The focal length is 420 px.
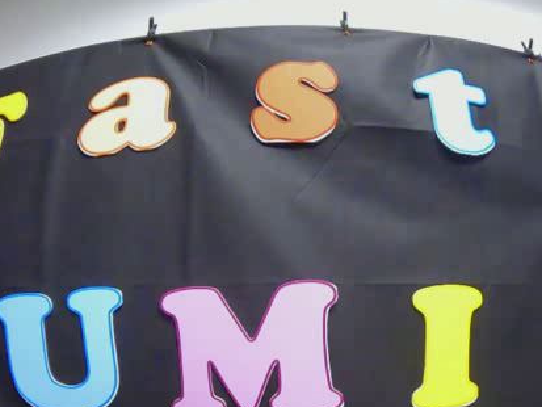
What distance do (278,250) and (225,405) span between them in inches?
14.44

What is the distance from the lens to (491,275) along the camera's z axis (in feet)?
2.552

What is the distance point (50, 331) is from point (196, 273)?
0.375 m

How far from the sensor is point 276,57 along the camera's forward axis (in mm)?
960

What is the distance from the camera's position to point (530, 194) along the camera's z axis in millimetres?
828

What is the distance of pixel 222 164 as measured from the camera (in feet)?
2.878

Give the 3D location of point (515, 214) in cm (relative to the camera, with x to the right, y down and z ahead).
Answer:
(52.4, 0.4, 81.6)

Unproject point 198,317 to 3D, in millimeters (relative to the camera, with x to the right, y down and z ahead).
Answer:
(-146, 247, 794)

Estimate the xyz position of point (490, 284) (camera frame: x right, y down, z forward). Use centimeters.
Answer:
(44.9, 17.6, 77.2)

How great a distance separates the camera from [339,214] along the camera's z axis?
83.4cm

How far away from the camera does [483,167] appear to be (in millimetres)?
854

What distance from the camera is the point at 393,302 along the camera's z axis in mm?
776

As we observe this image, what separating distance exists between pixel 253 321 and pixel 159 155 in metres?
0.451

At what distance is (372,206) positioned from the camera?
32.95 inches

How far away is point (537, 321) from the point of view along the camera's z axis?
0.740m

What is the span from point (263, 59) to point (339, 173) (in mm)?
379

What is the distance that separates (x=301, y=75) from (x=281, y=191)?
1.070ft

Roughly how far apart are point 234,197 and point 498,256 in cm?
56.3
